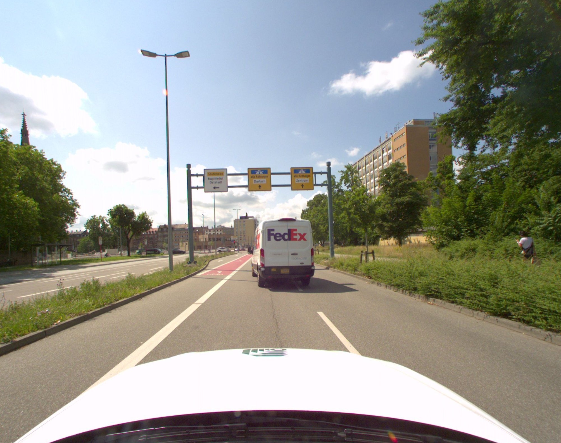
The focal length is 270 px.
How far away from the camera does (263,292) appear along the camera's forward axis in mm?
8905

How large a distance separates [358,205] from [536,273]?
8421 millimetres

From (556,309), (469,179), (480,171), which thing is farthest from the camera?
(480,171)

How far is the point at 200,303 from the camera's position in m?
7.10

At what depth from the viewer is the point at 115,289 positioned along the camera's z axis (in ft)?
28.2

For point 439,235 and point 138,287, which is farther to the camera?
point 439,235

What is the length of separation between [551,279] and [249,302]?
609 cm

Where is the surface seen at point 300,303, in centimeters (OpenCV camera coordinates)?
(50, 215, 707)

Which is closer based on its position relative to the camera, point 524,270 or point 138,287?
point 524,270

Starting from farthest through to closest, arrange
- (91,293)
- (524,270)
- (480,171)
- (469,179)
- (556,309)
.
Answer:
1. (480,171)
2. (469,179)
3. (91,293)
4. (524,270)
5. (556,309)

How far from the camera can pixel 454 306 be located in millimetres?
6333

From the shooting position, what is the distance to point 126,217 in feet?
173

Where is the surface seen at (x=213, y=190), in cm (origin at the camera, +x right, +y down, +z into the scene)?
(-507, -223, 2013)

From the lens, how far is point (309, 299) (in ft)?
25.0

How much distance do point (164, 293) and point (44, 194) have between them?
33.4 meters

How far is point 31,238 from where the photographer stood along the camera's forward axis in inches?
1691

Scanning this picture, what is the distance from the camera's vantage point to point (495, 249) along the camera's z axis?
538 inches

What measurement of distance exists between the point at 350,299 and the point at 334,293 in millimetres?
1052

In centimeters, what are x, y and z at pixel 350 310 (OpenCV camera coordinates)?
(159, 205, 626)

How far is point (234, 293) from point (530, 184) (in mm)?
27836

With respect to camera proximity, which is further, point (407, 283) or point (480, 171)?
point (480, 171)

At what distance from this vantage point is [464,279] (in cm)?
629

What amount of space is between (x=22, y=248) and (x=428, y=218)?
195 feet
